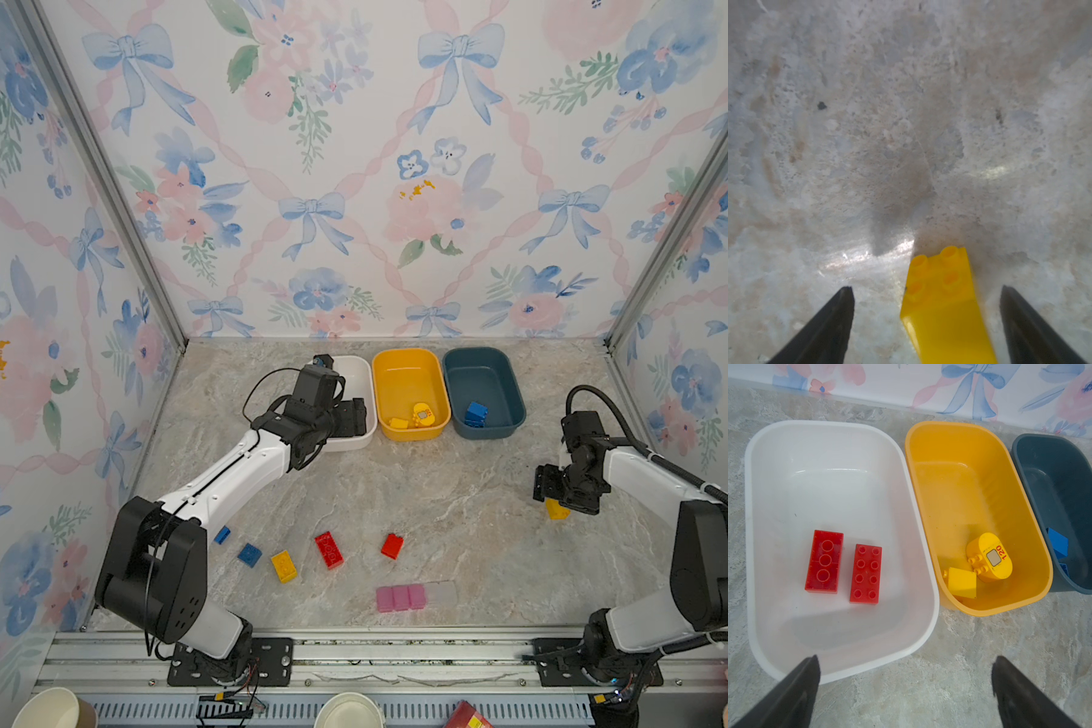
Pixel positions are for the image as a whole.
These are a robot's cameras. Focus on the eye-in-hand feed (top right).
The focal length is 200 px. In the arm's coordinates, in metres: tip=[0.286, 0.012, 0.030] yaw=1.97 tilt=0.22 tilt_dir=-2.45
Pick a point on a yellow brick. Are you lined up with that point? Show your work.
Yellow brick: pixel (944, 302)
Going straight down, the gripper lands at: (924, 298)
Error right in the image ≈ 0.008 m
Error up in the image ≈ 0.011 m
Image right, in the arm's axes = (cos(yaw), sin(yaw)) = (cos(1.97), sin(1.97)) = (-0.389, 0.921)
Image up, in the arm's axes = (-sin(yaw), cos(yaw)) = (-0.921, -0.389)
Move = error right × image right + error up × image up = 0.008 × (-0.389, 0.921) + 0.011 × (-0.921, -0.389) = (-0.013, 0.003) m
Target = tip + move = (0.286, 0.012) + (-0.013, 0.003) = (0.273, 0.015) m
Length of the move = √((-0.013)² + 0.003²) = 0.013 m
Lined up (within 0.02 m)? 0.013 < 0.02, so yes
